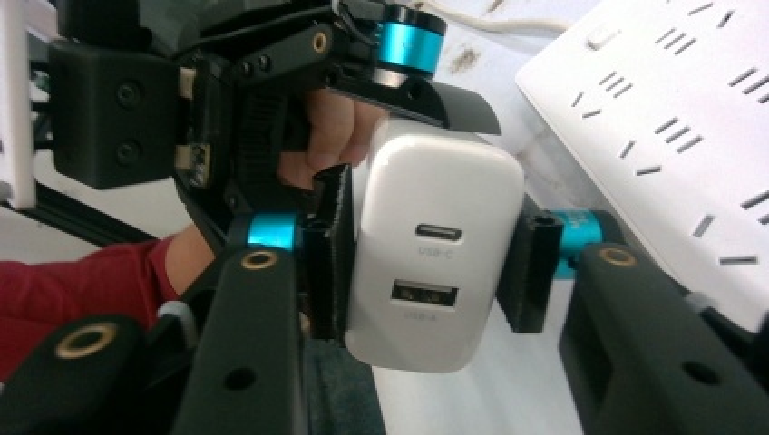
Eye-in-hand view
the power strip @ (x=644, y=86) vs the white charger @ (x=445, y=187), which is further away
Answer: the power strip
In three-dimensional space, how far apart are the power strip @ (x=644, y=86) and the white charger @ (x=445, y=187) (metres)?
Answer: around 0.125 m
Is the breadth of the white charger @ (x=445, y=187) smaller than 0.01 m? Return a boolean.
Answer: false
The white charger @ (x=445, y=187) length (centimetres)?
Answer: around 5.7 cm
